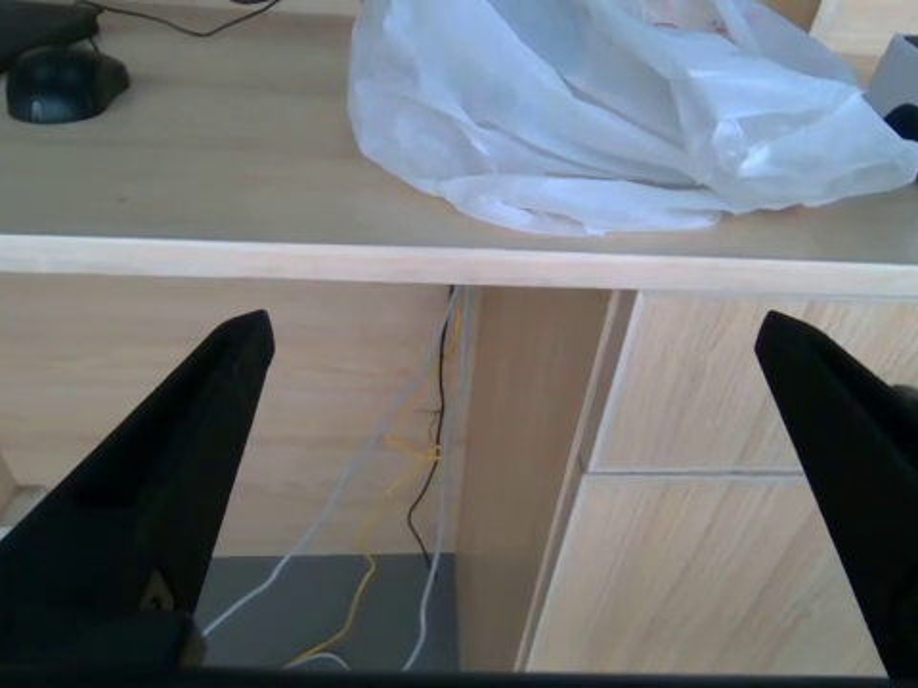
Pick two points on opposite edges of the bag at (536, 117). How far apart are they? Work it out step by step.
Actual size ≈ 24.5 cm
Edge pixels: (350, 117), (878, 117)
Size in the image = 878 − 350 = 528 px
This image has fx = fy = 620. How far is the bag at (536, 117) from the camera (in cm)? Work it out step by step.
Distance from the camera = focal length × actual size ÷ size in the image = 620 × 24.5 ÷ 528 = 28.8 cm
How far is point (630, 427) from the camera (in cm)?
36.0
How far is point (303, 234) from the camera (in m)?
0.28
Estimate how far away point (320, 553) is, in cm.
112.9
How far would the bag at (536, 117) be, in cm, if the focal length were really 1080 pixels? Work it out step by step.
Distance from the camera = focal length × actual size ÷ size in the image = 1080 × 24.5 ÷ 528 = 50.1 cm
